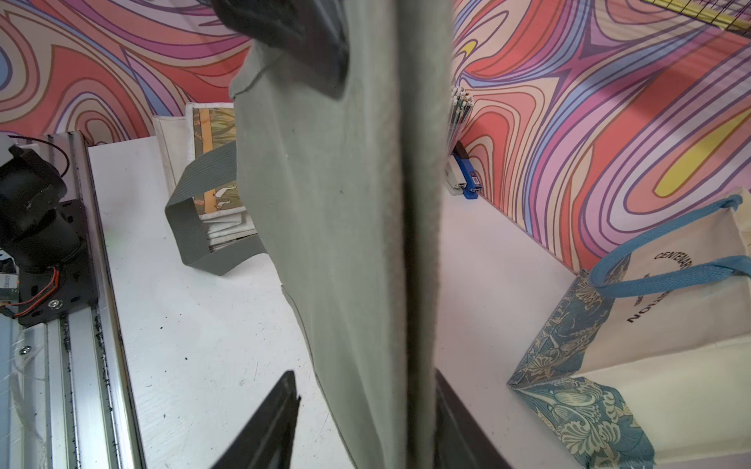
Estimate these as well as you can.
How far is the canvas bag at (632, 375) in front of your fingers, counting only the gripper's forward direction? A rough figure will do. Reply in plain English.
0.11 m or so.
Am I to the right of the canvas bag at (632, 375), meaning I should slide left? Answer yes or no.
No
